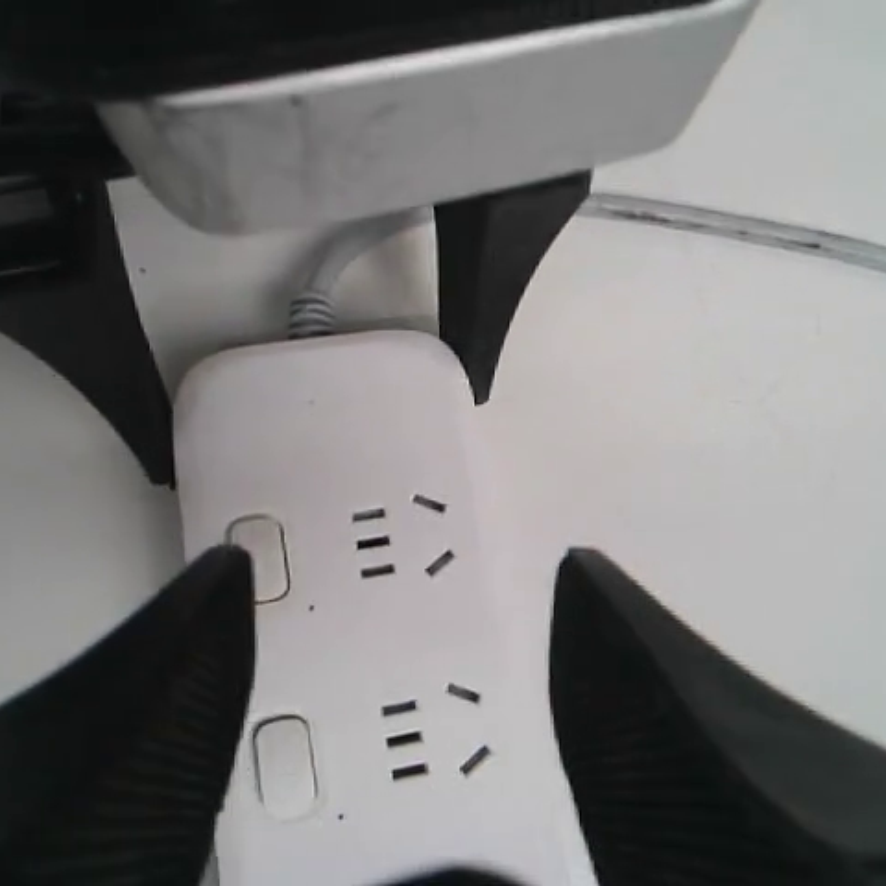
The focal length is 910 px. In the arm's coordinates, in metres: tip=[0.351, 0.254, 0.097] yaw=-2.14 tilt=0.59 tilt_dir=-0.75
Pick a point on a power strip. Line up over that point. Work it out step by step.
Power strip: at (397, 757)
Going straight down, the gripper lands at: (350, 643)
Gap right in the image ≈ 0.010 m
Gap up in the image ≈ -0.022 m
Image right, in the arm's axes = (cos(yaw), sin(yaw)) = (cos(-2.14), sin(-2.14)) = (-0.539, -0.842)
Image up, in the arm's axes = (-sin(yaw), cos(yaw)) = (0.842, -0.539)
Move = gap right × image right + gap up × image up = 0.010 × (-0.539, -0.842) + (-0.022) × (0.842, -0.539) = (-0.024, 0.003) m
New position = tip + move = (0.351, 0.254) + (-0.024, 0.003) = (0.327, 0.257) m
Distance to move = √((-0.024)² + 0.003²) = 0.024 m
Lined up already (within 0.02 m)? 0.024 ≥ 0.02, so no
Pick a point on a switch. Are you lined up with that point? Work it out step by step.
Switch: at (257, 534)
Going straight down, the gripper lands at: (350, 643)
Gap right in the image ≈ -0.020 m
Gap up in the image ≈ 0.023 m
Image right, in the arm's axes = (cos(yaw), sin(yaw)) = (cos(-2.14), sin(-2.14)) = (-0.539, -0.842)
Image up, in the arm's axes = (-sin(yaw), cos(yaw)) = (0.842, -0.539)
Move = gap right × image right + gap up × image up = -0.020 × (-0.539, -0.842) + 0.023 × (0.842, -0.539) = (0.030, 0.004) m
New position = tip + move = (0.351, 0.254) + (0.030, 0.004) = (0.381, 0.258) m
Distance to move = √(0.030² + 0.004²) = 0.030 m
Lined up (within 0.02 m)? 0.030 ≥ 0.02, so no
